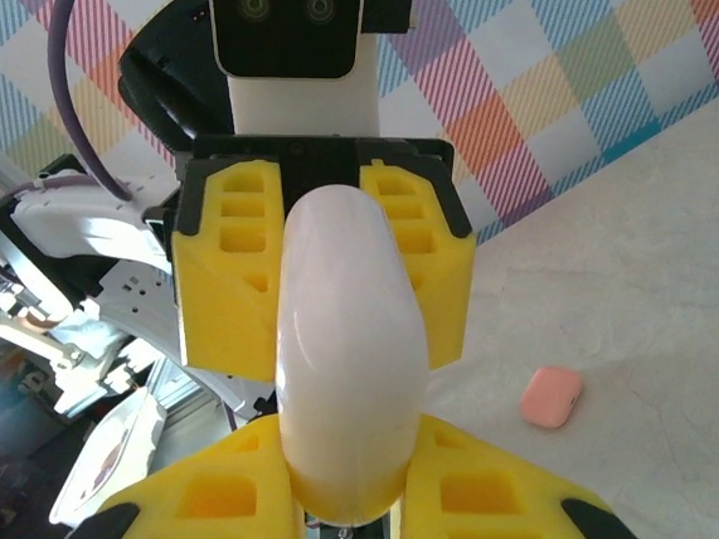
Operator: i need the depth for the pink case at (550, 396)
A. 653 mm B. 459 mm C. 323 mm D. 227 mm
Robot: B
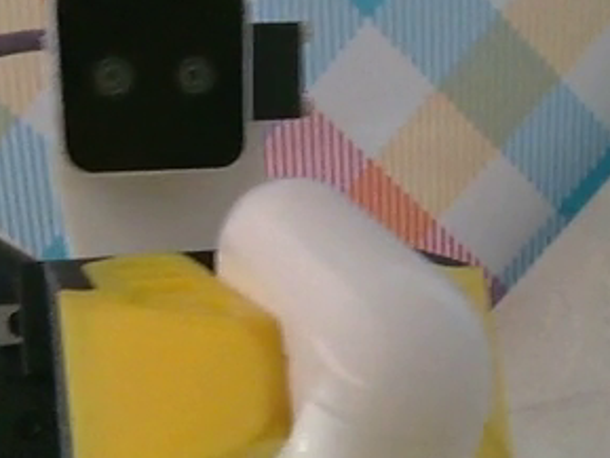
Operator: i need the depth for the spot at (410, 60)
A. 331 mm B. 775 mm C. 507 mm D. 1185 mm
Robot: B
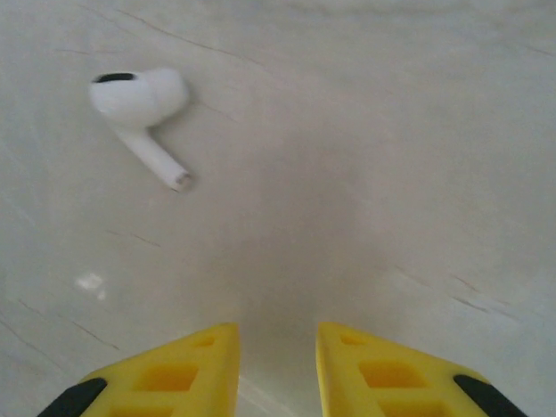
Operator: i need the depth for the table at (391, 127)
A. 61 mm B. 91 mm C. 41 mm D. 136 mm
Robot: B
